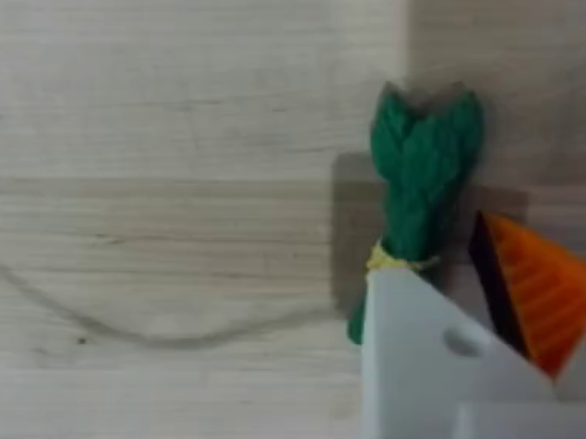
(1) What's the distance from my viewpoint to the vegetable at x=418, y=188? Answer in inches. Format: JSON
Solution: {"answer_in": 7.5}
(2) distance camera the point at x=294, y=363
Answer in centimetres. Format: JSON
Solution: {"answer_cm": 23.7}
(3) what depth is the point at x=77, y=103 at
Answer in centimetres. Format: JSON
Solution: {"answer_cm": 18.7}
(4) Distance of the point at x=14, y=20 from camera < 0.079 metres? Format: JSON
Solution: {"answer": false}
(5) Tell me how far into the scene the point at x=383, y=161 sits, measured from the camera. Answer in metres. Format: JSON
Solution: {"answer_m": 0.188}
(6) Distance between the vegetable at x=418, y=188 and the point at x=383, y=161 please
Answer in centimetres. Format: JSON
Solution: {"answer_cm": 1.6}
